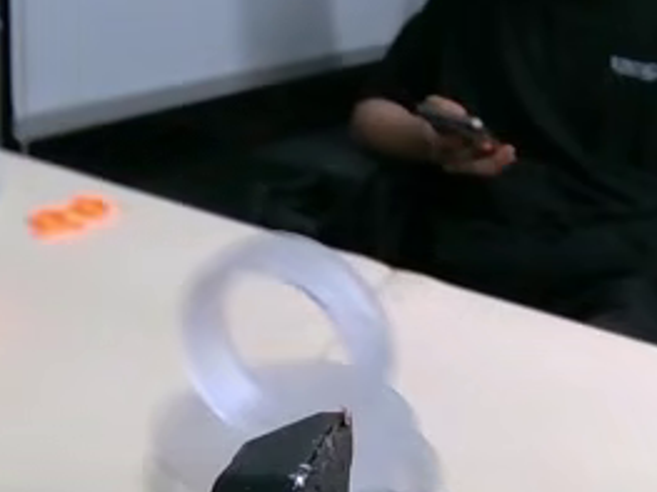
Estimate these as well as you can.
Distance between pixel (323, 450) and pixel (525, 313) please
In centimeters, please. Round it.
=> 65 centimeters.
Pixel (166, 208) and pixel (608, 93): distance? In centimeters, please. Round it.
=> 61 centimeters.
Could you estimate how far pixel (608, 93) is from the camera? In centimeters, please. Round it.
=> 118 centimeters.
